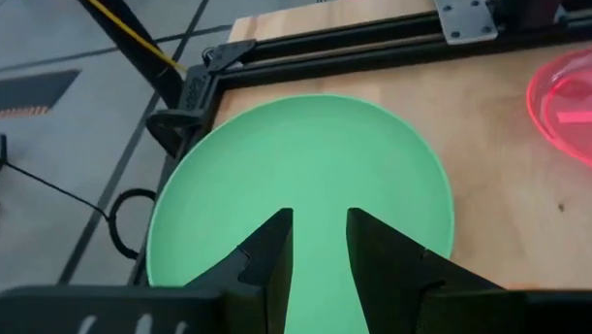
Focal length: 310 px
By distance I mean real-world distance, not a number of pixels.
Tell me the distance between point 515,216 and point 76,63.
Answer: 324.7 centimetres
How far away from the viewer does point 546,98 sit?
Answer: 28.3 centimetres
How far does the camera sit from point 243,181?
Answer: 31.9 centimetres
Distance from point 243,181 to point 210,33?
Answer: 233.3 centimetres
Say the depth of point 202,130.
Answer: 36.8 centimetres
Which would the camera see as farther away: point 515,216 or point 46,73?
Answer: point 46,73
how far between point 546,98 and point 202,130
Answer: 34.8 centimetres
